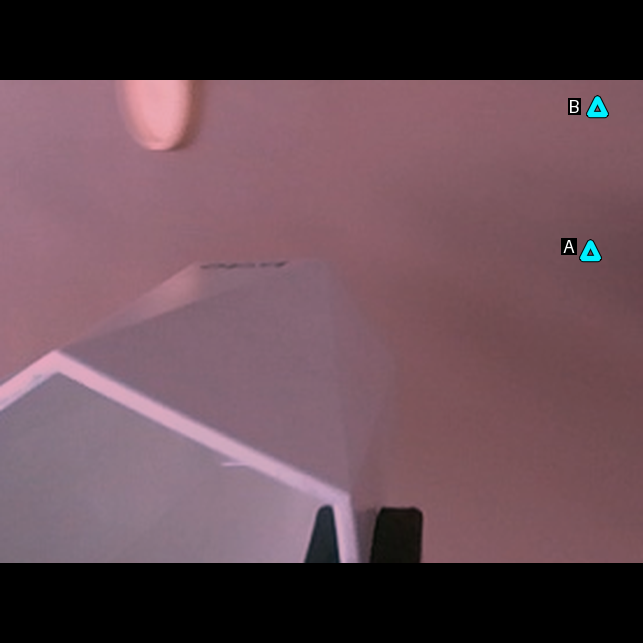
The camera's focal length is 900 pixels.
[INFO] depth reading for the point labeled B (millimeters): 493
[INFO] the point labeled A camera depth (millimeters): 519
